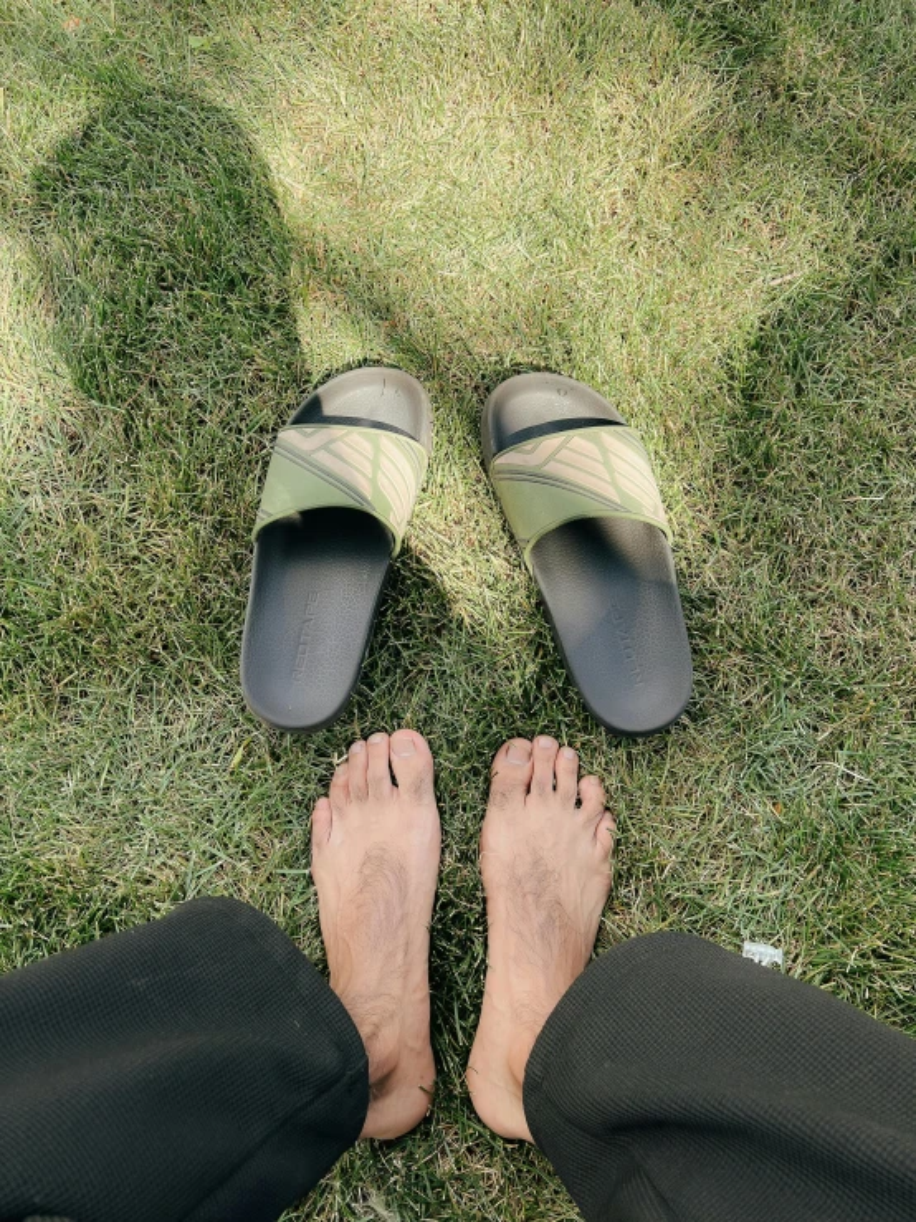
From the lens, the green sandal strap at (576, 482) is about 72 cm away.
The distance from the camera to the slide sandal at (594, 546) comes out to 74 cm.
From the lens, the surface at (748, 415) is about 75 cm away.
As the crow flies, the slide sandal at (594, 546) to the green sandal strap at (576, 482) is 5 cm.
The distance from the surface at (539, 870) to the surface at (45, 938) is 35 cm.
